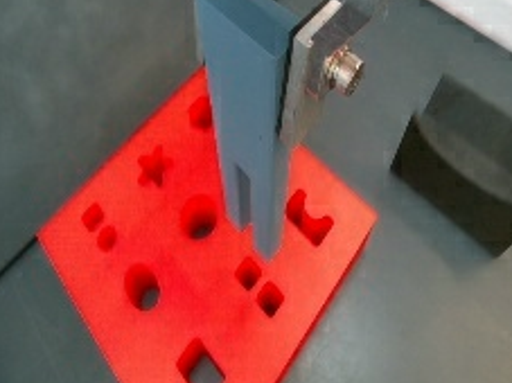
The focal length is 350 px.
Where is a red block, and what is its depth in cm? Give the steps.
Pixel: (147, 253)
Edge pixels: (98, 174), (294, 352)
Span in pixels = √((294 − 98)² + (352 − 174)²) = 265 px
Real span ≈ 22.7 cm
Distance = focal length × real span ÷ span in pixels = 350 × 22.7 ÷ 265 = 30.0 cm
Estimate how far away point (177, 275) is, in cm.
31.2
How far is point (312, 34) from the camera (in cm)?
10.7
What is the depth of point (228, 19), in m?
0.12
